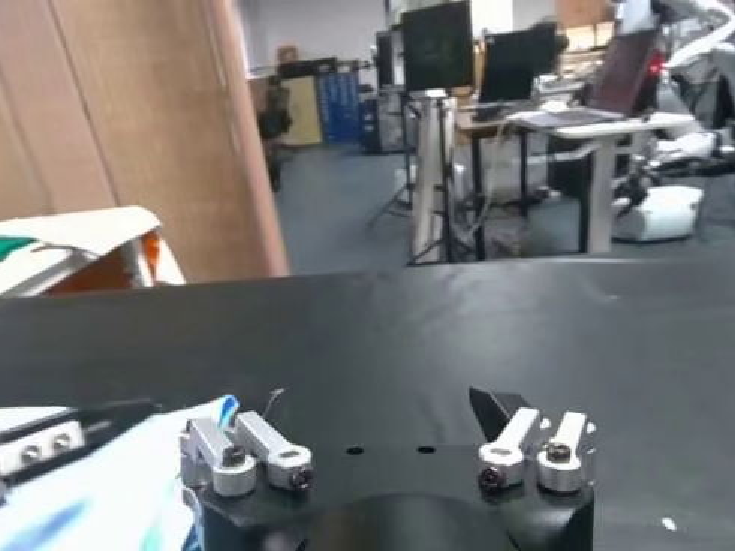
What's nearer the camera in this picture, point (610,122) or point (711,399)?
A) point (610,122)
B) point (711,399)
-> B) point (711,399)
I want to know how far point (627,86) is from the camera.
A) 70 cm
B) 154 cm
-> B) 154 cm
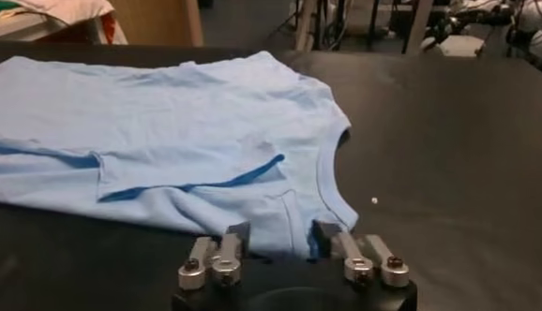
What's nearer the camera in this picture, point (170,28) or point (139,115)?
A) point (139,115)
B) point (170,28)
-> A) point (139,115)
I want to know how far point (436,304) is from the camera.
A) 10 cm
B) 20 cm
-> B) 20 cm
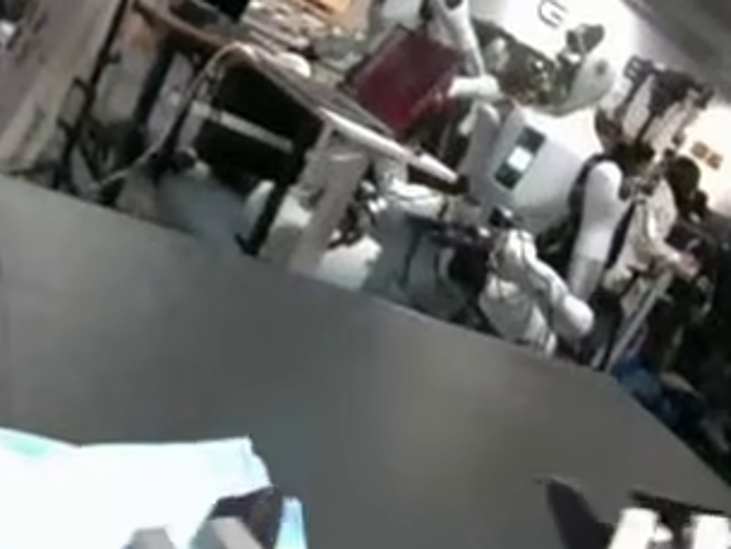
What's nearer the camera in this picture, point (466,336) or point (574,123)?
A) point (574,123)
B) point (466,336)
-> B) point (466,336)
I want to know how far point (44,121) is from the camera.
A) 50 cm
B) 110 cm
C) 240 cm
-> C) 240 cm
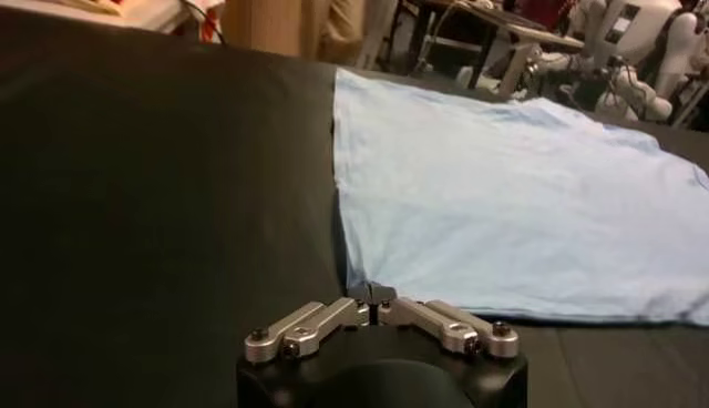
What's nearer the camera in this picture, point (51,128) or point (232,65)?
A) point (51,128)
B) point (232,65)
-> A) point (51,128)
I want to know how far point (481,154) is from the camera.
A) 305 cm
B) 161 cm
C) 45 cm
D) 85 cm
-> C) 45 cm
